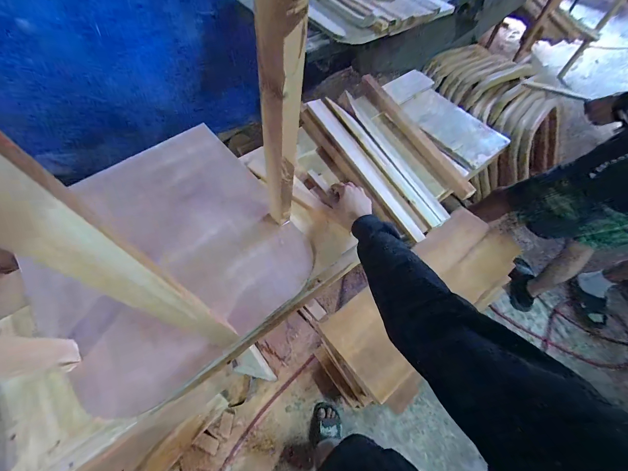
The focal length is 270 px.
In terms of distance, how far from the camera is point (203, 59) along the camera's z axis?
0.694 metres

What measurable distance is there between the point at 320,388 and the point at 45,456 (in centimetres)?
91.1

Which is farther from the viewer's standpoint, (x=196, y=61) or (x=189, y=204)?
(x=196, y=61)

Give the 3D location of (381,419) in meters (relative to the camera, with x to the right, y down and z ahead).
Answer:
(0.271, 0.742, 1.103)

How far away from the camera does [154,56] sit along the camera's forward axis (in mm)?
654

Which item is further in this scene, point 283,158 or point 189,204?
point 189,204

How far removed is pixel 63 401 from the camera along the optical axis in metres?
0.443

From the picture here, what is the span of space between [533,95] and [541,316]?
1124 mm

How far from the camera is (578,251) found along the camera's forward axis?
1.173 metres

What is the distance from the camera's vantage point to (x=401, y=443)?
3.513 feet

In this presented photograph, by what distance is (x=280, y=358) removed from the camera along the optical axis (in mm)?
1184

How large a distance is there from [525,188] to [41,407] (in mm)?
1444

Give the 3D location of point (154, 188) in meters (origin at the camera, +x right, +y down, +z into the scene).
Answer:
(-0.360, -0.106, 0.615)

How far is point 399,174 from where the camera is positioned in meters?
0.674

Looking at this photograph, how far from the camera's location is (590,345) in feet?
4.070

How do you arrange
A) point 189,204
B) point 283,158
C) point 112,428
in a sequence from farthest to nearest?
point 189,204
point 112,428
point 283,158

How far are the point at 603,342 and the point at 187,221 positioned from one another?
5.668 feet

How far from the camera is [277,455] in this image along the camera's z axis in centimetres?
105.2

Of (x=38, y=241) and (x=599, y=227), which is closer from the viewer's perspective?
(x=38, y=241)

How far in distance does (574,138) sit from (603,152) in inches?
63.82

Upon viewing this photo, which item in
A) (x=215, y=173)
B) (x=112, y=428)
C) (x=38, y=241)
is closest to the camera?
(x=38, y=241)

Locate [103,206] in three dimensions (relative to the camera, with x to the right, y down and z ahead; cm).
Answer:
(-41.0, -5.6, 53.3)

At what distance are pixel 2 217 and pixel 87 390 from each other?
1.571 ft
